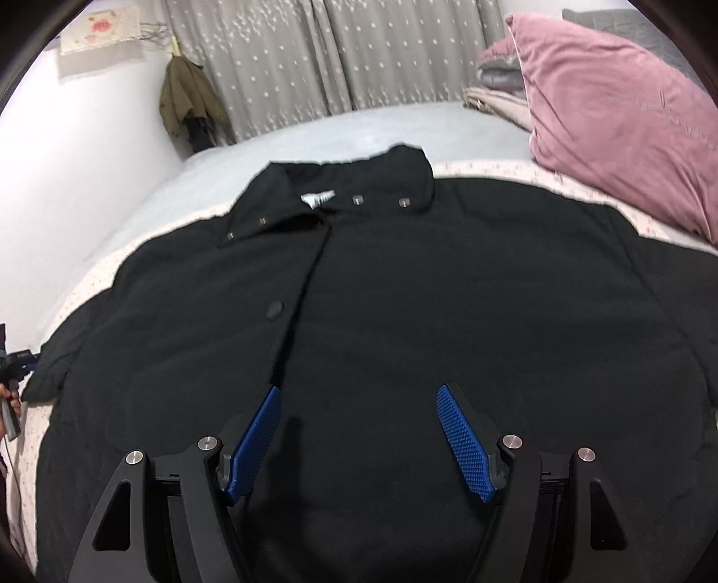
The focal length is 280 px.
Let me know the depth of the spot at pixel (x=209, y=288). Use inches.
8.0 inches
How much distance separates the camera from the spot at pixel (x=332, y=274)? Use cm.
18.7 centimetres
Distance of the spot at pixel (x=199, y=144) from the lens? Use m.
1.461 metres
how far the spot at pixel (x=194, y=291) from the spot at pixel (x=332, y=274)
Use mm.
125 millimetres
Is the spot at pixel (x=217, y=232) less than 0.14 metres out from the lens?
no
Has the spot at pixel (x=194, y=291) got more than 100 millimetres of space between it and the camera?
yes
